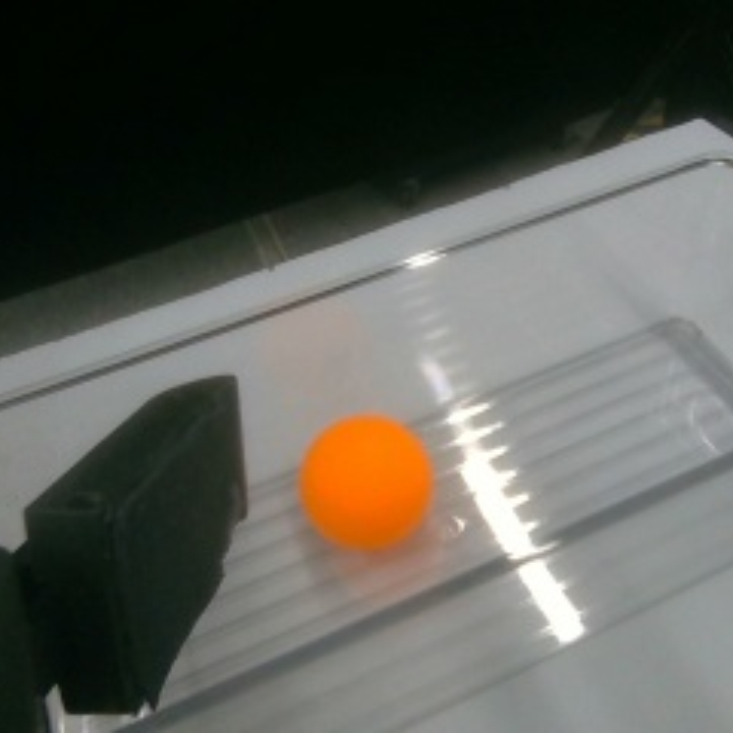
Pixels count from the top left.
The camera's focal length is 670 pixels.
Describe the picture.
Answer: A plain orange ball sits in a clear plastic container with a ridged base, with a dark gripper finger at the left and a dark background behind.
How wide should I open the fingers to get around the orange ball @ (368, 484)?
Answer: 3.8 cm
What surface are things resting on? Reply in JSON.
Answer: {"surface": "clear, ridged plastic tray or container"}
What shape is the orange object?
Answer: The orange object is round, like a sphere.
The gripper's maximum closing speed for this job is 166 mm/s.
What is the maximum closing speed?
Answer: 166 mm/s
